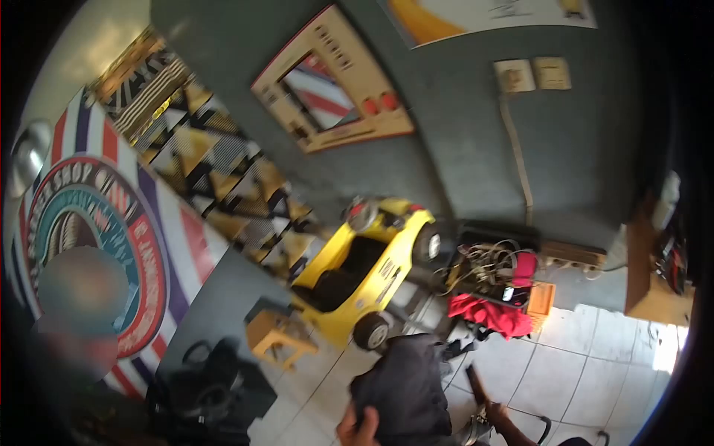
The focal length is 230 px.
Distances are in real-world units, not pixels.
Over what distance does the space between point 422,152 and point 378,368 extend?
0.705 metres

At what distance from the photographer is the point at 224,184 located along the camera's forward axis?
1517mm

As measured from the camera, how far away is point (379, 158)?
94.5cm

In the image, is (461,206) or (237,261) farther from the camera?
(237,261)

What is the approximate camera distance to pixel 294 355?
63.11 inches

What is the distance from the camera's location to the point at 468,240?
909 mm

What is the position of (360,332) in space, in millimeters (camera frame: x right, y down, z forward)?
(29, 375, 766)

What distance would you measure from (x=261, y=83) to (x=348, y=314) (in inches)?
42.89

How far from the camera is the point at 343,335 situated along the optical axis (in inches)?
29.00

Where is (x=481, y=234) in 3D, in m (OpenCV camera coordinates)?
(0.545, 0.026, 0.859)

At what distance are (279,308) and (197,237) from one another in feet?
2.896

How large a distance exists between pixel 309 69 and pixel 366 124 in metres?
1.565

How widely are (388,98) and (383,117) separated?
0.088 meters

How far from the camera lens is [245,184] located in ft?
5.206

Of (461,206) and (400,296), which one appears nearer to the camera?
(461,206)

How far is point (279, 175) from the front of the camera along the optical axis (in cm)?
173.9

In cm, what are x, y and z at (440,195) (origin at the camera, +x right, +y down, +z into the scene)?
(35.2, -13.5, 86.5)

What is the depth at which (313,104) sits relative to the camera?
189.0cm

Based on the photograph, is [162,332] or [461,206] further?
[162,332]

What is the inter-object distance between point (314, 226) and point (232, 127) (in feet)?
3.730

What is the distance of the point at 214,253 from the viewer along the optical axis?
4.719 feet
